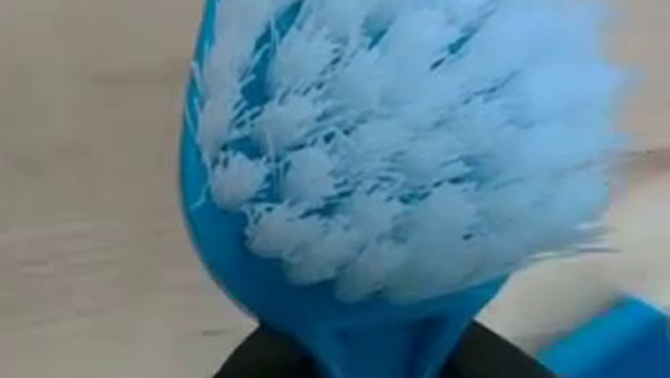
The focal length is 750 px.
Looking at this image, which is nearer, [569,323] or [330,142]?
[330,142]

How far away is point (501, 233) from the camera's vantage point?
77mm

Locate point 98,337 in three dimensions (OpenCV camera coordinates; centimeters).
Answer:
(-5.1, 3.2, 15.8)

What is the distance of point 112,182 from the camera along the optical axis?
145mm

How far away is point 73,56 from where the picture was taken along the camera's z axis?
0.438 feet

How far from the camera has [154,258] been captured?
0.155 meters

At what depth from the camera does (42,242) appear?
14.5cm

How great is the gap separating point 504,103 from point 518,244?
15 mm

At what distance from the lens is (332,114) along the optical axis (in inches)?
2.96

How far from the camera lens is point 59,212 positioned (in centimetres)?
14.4

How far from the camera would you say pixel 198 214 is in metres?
0.077

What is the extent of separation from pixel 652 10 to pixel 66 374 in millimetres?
152

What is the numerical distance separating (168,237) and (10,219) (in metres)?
0.031

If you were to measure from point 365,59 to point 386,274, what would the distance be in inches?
0.85

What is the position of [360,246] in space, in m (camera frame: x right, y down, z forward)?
(0.002, 0.006, 0.074)

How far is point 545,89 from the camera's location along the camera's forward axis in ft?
0.263

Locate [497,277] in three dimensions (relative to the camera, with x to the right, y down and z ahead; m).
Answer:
(0.016, 0.009, 0.078)

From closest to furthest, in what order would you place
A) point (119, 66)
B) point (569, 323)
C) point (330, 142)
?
1. point (330, 142)
2. point (119, 66)
3. point (569, 323)

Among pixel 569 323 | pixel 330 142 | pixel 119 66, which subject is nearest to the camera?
pixel 330 142

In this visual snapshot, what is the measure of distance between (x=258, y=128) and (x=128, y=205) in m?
0.081

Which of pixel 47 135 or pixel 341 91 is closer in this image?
pixel 341 91

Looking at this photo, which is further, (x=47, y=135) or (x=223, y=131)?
(x=47, y=135)

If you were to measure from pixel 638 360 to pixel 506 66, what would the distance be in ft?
0.490
